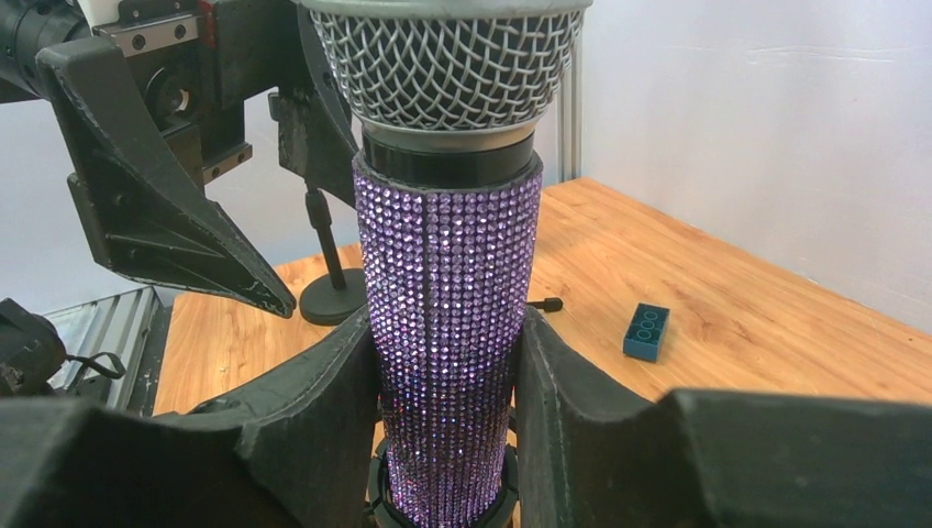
Prompt: The small blue block at (648, 323) is how far from the purple glitter microphone at (447, 66)? Report lengths in m. Format: JSON
Response: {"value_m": 0.453}

Prompt: For the small blue block, is its width over 0.07 m? Format: JSON
Response: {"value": false}

Prompt: How far back from the lens is the purple glitter microphone? Report lengths in m. Format: JSON
Response: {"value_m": 0.071}

